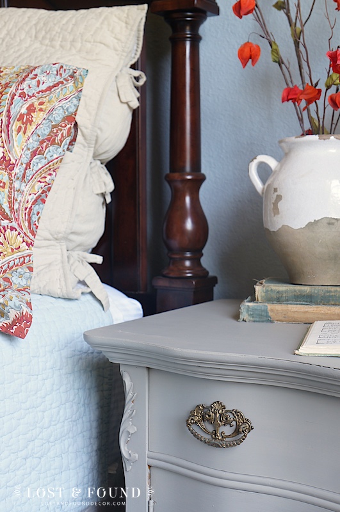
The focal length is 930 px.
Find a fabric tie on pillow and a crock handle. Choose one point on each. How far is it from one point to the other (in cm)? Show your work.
Fabric tie on pillow: at (88, 274), depth ≈ 181.2 cm
Crock handle: at (255, 173), depth ≈ 179.0 cm
Gap in the image plane ≈ 37.6 cm
Depth gap = 181.2 - 179.0 = 2.2 cm
Total distance = √(gap in the image plane² + depth gap²) = √(37.6² + 2.2²) = 37.7 cm
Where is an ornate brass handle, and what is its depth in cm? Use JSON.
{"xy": [218, 422], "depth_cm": 147.4}
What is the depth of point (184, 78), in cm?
202.0
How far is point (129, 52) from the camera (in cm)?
185.4
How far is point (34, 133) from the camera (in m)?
1.75
